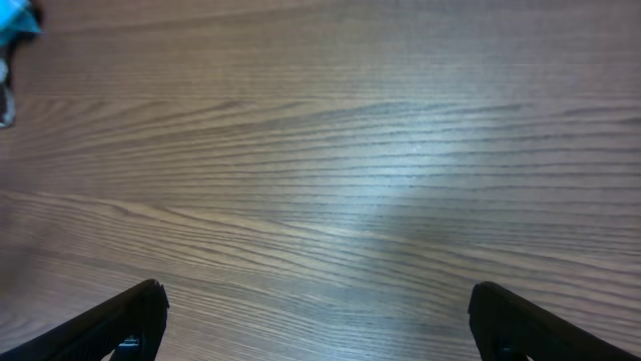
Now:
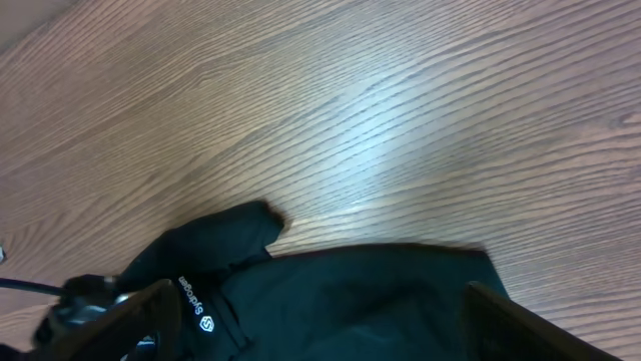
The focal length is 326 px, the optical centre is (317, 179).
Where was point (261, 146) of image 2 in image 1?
[388, 125]
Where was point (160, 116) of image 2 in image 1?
[274, 38]
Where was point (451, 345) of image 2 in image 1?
out of view
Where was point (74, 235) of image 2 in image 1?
[102, 132]
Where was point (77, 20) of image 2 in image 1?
out of view
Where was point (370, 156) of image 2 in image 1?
[529, 197]
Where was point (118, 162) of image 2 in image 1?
[195, 71]
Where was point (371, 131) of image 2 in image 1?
[546, 167]
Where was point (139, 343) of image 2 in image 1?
on the gripper
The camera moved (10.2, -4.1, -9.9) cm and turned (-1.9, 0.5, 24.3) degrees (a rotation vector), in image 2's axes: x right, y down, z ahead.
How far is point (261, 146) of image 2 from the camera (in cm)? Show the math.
Match in image 1: (388, 125)
Lens distortion: small
Corrected for the turn = (388, 125) rotated by (1.9, -0.5, -24.3) degrees = (355, 90)
Shift in x = 355 - 261 = 94 px
Pixels from centre = 355 - 317 = 38 px
Depth = (focal length * move right - pixels from centre * move ahead) / shift = (326 * 10.2 - 38 * (-9.9)) / 94 = (3325.2 - (-376.2)) / 94 = 3701.4 / 94 = 39.4 cm
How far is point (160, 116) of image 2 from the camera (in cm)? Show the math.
Match in image 1: (274, 38)
Lens distortion: small
Corrected for the turn = (274, 38) rotated by (1.9, -0.5, -24.3) degrees = (213, 56)
Shift in y = 56 - 116 = -60 px
Pixels from centre = 56 - 179 = -123 px
Depth = (focal length * move down - pixels from centre * move ahead) / shift = (326 * (-4.1) - (-123) * (-9.9)) / (-60) = (-1336.6 - 1217.7) / (-60) = -2554.3 / (-60) = 42.6 cm
